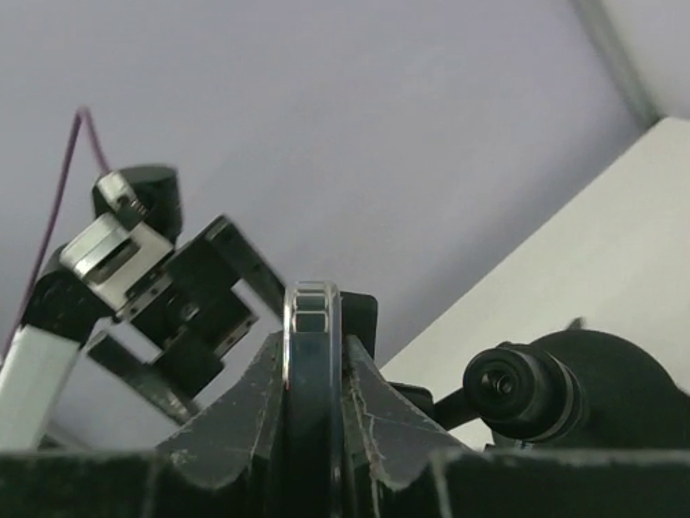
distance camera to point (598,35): 89.8 centimetres
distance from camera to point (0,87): 71.9 centimetres
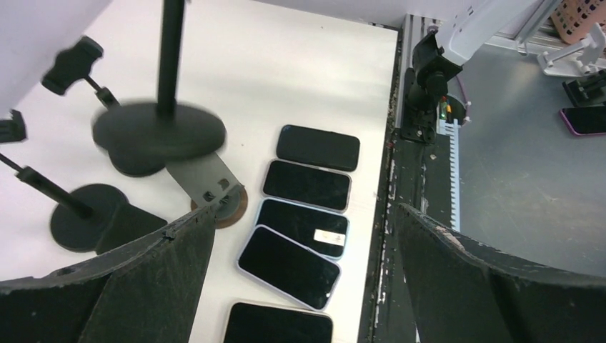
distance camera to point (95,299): 6.5 centimetres
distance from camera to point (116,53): 66.6 centimetres
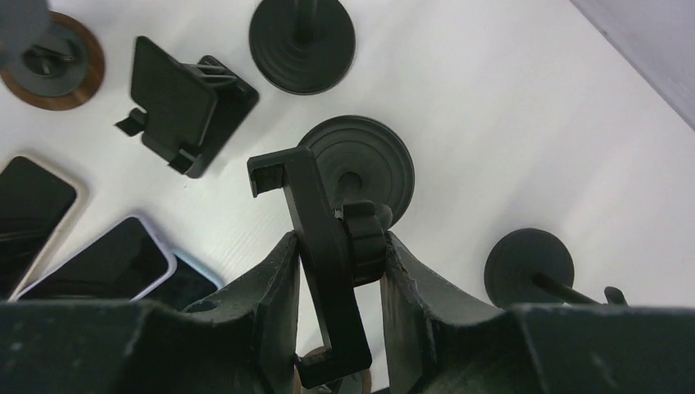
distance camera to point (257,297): 8.0 centimetres
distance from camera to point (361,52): 39.0 centimetres
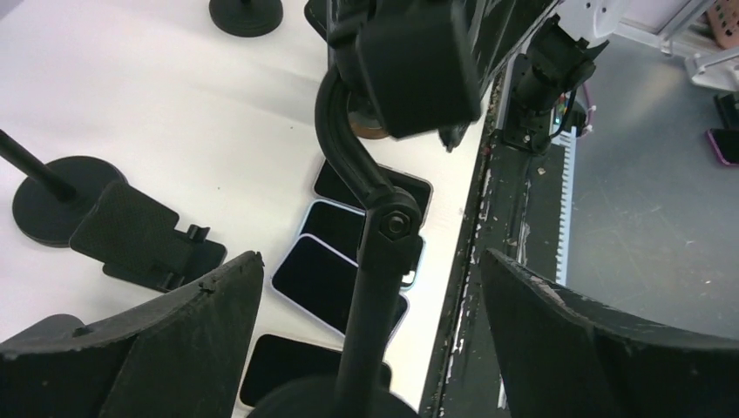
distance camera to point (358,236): 45.6 centimetres
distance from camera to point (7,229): 40.9 centimetres
